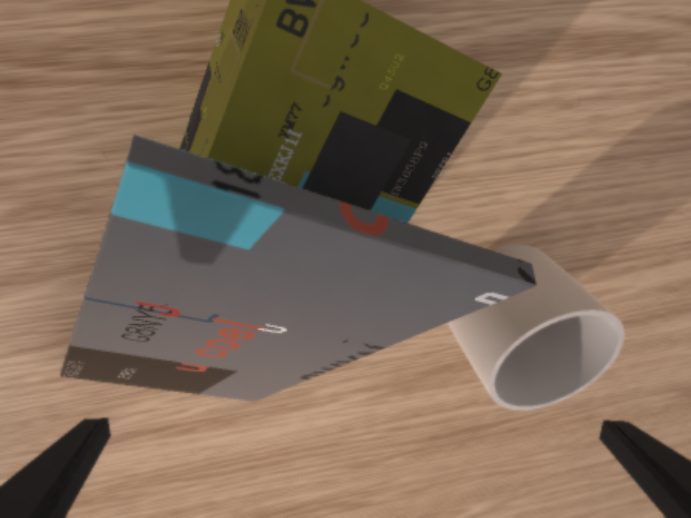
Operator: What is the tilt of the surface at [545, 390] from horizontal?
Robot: 90 degrees
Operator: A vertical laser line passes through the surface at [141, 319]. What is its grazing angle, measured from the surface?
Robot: 61 degrees
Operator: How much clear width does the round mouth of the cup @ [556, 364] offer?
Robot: 52 mm
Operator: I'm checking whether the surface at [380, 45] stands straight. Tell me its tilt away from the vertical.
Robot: 90 degrees
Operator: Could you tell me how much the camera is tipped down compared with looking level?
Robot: 50 degrees
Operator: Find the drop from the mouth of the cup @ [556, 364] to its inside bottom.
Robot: 40 mm
